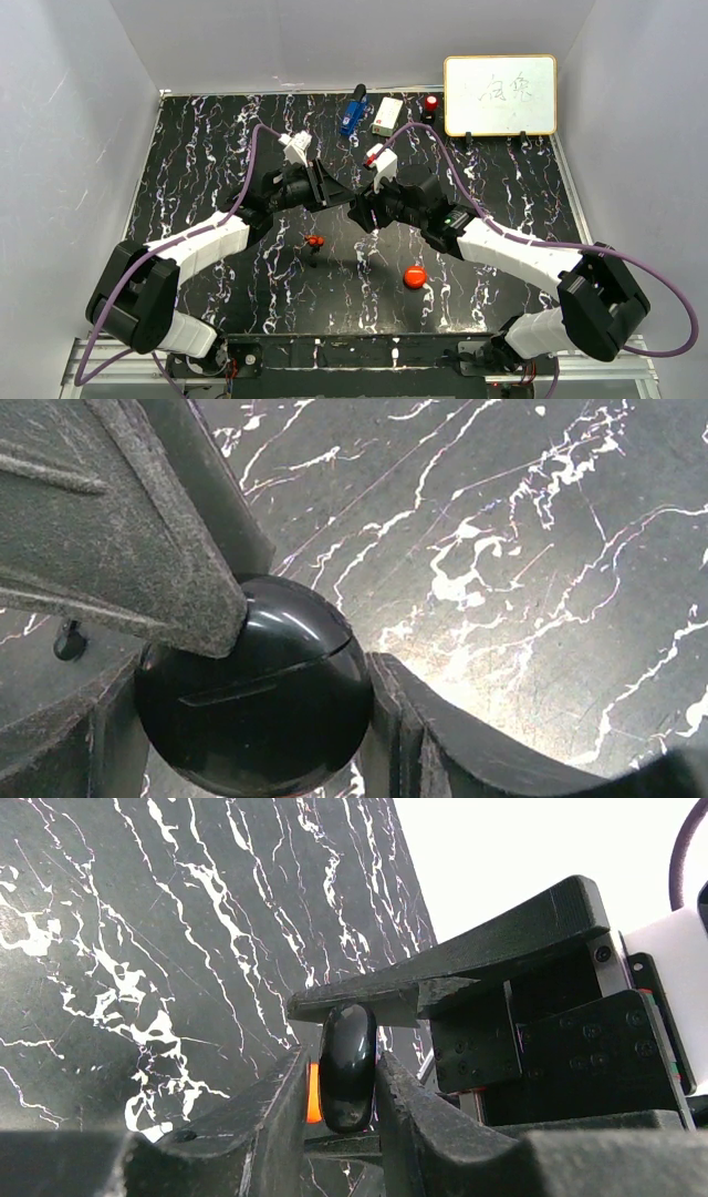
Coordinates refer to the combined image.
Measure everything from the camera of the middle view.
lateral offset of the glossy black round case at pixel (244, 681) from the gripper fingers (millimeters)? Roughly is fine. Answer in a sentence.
The lateral offset of the glossy black round case at pixel (244, 681) from the gripper fingertips is 1 millimetre left.
